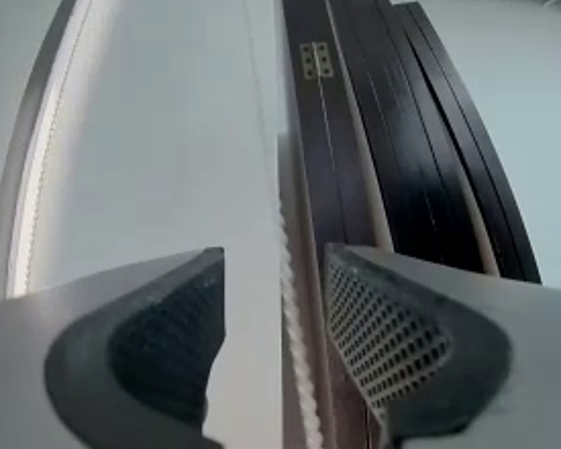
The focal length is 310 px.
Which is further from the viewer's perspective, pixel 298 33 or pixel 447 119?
pixel 447 119

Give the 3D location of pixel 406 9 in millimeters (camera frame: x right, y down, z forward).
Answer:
(245, -377, 446)

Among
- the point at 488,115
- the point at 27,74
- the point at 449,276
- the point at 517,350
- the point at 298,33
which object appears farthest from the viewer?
the point at 488,115

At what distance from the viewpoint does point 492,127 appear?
1.360 meters

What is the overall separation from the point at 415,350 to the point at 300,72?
0.314 m

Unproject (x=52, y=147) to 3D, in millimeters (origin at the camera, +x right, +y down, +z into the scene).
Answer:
(-219, -57, 250)

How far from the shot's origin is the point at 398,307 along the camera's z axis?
0.285 feet

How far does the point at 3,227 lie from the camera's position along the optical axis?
0.233 metres

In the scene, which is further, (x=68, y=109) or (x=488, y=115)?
(x=488, y=115)

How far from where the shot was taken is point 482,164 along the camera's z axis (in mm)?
434

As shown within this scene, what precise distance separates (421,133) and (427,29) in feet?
0.694

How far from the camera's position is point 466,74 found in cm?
137.3

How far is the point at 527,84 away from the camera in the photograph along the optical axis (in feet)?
4.523

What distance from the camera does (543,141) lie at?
53.68 inches

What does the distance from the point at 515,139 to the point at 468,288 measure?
1776mm

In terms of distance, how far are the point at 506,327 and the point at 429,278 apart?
0.027 metres

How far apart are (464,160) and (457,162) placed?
10mm

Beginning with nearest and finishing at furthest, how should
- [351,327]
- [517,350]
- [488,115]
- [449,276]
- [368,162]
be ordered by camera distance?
[517,350] → [449,276] → [351,327] → [368,162] → [488,115]

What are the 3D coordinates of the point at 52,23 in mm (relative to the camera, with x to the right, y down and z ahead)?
(-254, -195, 234)

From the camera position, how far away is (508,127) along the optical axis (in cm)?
136.3

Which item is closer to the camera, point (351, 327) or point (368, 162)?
point (351, 327)

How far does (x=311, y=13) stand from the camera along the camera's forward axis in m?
0.326

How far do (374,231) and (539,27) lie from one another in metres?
2.312
